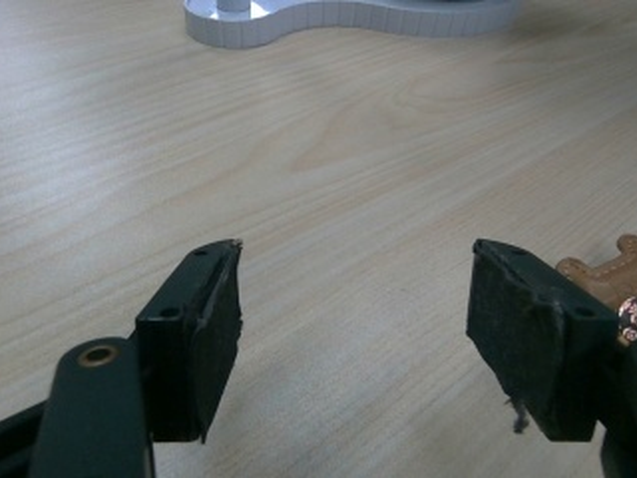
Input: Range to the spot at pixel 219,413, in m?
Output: about 0.112 metres
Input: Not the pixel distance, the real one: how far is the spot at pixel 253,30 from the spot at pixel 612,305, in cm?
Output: about 21.9 centimetres
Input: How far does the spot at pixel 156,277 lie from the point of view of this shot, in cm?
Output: about 14.0 centimetres
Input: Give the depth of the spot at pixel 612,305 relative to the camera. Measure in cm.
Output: about 13.0 centimetres
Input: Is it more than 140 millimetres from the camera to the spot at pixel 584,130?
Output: yes
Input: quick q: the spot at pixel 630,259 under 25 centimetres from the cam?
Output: yes
